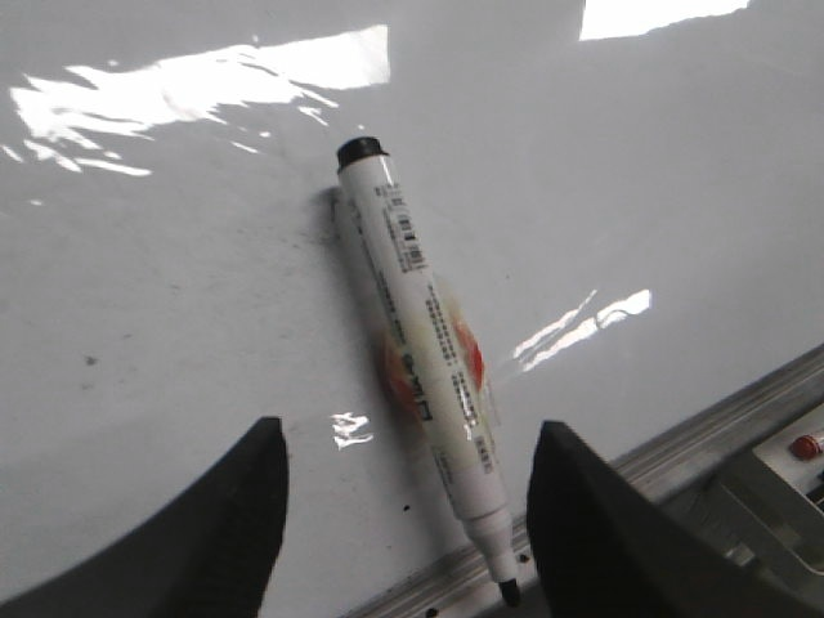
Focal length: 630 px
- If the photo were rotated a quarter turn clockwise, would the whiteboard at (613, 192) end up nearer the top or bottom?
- Bottom.
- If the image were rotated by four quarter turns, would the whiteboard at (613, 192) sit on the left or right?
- Right.
